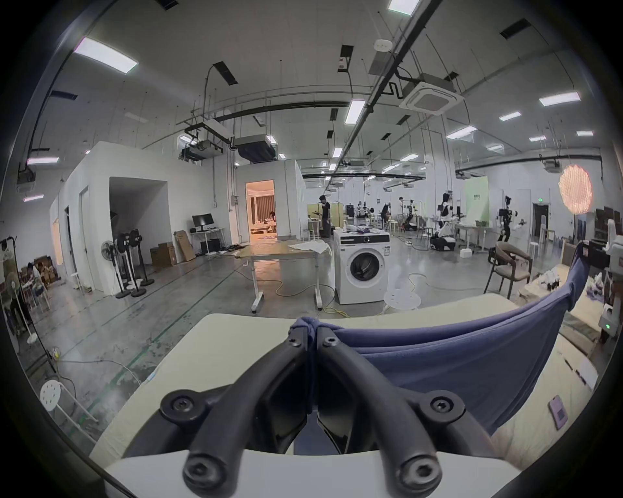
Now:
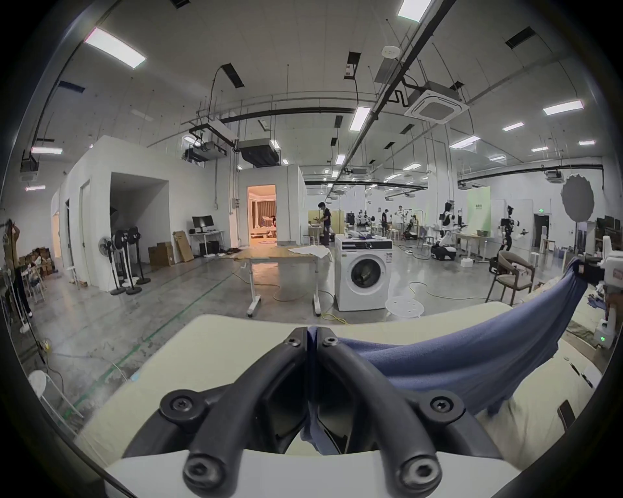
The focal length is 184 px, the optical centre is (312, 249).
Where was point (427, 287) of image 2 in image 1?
[427, 278]
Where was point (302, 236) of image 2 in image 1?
[302, 230]
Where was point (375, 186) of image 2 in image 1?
[373, 177]
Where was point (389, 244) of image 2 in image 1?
[387, 237]
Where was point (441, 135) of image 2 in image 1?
[437, 125]
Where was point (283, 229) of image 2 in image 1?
[283, 224]
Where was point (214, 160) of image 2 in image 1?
[211, 158]
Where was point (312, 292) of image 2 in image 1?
[314, 286]
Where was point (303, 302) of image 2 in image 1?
[305, 297]
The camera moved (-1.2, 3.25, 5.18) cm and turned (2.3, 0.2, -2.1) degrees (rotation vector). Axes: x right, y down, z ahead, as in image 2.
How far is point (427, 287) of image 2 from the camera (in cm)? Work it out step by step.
Match in image 1: (427, 278)
Lens distortion: too large to triangulate
Depth ≈ 260.7 cm
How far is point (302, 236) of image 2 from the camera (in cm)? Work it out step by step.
Match in image 1: (302, 230)
Lens distortion: small
Without the rotation = (302, 230) rotated by (-2.3, -0.2, 2.1) degrees = (302, 237)
Disparity in y = 237 - 236 = 1 px, too small to triangulate
Depth ≈ 720.7 cm
